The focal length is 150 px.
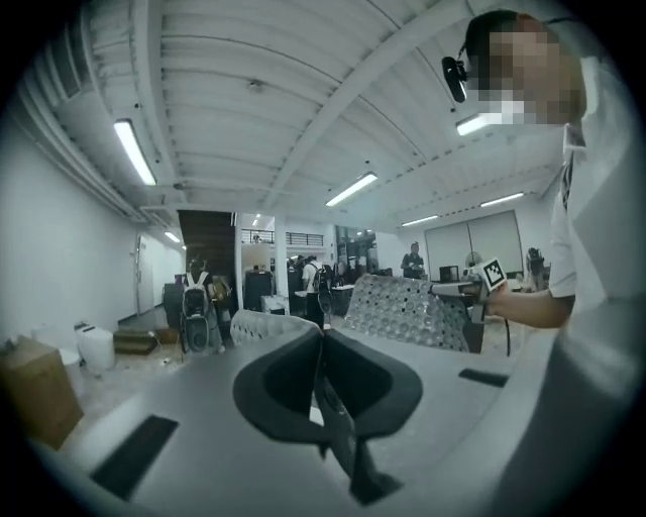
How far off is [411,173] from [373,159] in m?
0.84

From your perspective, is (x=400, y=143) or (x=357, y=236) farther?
(x=357, y=236)

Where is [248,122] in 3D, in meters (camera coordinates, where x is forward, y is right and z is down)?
(1.315, -0.835, -1.486)

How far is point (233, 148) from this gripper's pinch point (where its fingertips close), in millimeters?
2459

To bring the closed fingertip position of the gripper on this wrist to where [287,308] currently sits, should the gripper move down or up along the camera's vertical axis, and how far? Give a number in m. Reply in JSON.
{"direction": "down", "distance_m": 1.035}

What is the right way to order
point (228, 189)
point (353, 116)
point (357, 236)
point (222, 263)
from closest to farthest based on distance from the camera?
point (353, 116) → point (228, 189) → point (222, 263) → point (357, 236)

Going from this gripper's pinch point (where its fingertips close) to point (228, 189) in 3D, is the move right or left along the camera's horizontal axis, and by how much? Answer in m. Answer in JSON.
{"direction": "left", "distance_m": 1.832}

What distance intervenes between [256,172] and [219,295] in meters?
2.33

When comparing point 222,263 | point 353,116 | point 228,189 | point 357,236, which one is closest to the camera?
point 353,116

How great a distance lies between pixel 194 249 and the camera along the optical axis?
129.17 inches

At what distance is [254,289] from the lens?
3.22m

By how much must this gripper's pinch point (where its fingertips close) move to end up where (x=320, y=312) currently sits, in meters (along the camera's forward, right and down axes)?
(2.711, -0.043, 1.093)

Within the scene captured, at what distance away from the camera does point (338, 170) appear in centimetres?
238.8

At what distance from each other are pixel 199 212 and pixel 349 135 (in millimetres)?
3374

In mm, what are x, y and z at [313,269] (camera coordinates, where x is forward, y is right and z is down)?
(2968, -175, 313)

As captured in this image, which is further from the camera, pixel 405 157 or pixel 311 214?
pixel 311 214

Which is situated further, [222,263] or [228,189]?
[222,263]

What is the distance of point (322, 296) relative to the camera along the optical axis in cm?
282.1

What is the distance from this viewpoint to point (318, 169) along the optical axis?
233.5 cm

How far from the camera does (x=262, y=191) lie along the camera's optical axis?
287.4 centimetres

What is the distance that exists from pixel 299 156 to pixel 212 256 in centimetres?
337.6

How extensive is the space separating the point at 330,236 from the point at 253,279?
2.84 metres

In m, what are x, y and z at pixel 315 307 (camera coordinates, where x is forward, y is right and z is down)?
(2.842, -0.133, 1.051)

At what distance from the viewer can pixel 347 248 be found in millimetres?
5083

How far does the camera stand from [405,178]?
2514 mm

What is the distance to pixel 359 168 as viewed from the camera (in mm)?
2333

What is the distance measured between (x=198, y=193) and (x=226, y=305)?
7.548ft
